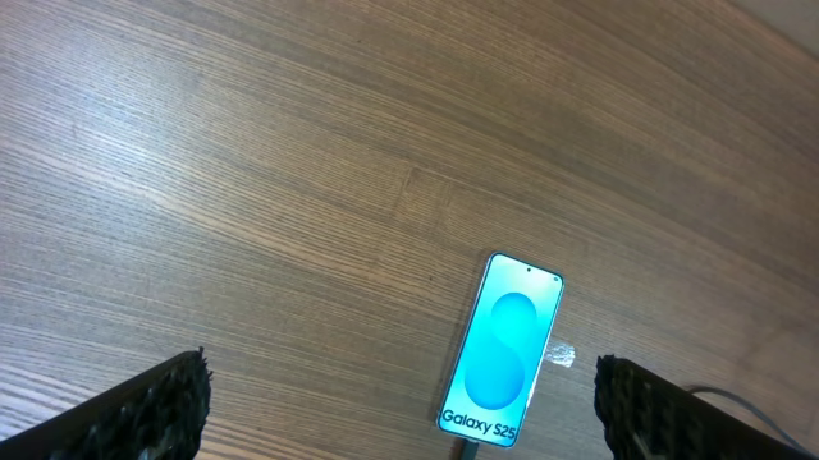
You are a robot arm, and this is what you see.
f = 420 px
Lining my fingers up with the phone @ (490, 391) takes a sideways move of 0.06 meters to the right.
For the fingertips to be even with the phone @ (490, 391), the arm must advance 0.17 meters.
